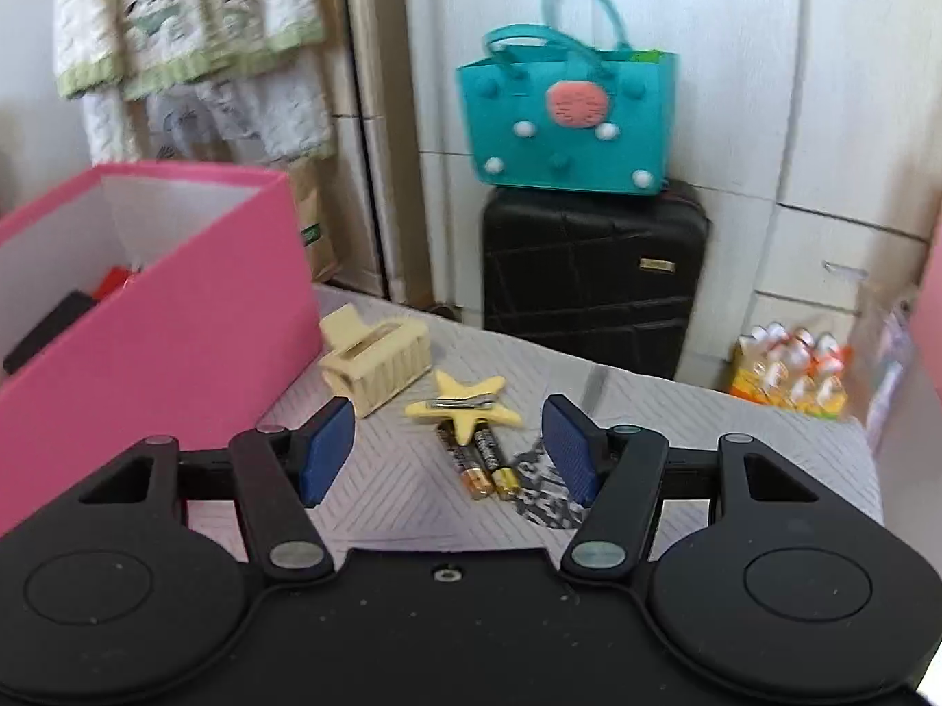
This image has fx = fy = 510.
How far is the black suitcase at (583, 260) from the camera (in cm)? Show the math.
Actual size ≈ 34.5 cm
Edges: (482, 237), (697, 286)
Apparent size = √((697 - 482)² + (286 - 237)²) = 221 px
Depth = focal length · actual size / apparent size = 510 · 34.5 / 221 = 79.6 cm
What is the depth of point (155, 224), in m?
0.31
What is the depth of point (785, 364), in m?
0.84
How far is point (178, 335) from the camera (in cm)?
19.4
